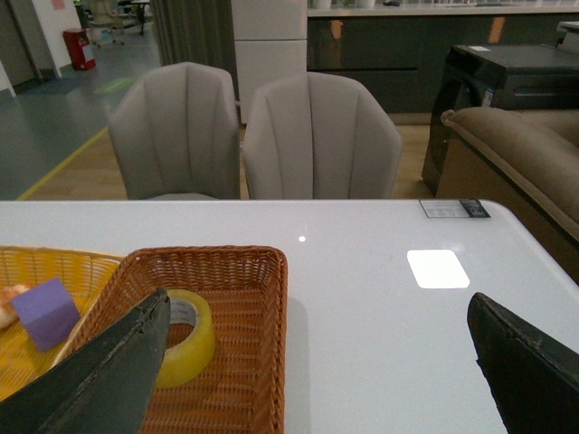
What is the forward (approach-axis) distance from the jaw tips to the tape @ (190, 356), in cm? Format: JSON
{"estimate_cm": 20.2}
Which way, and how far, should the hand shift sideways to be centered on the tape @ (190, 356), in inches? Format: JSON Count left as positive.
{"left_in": 4.8}
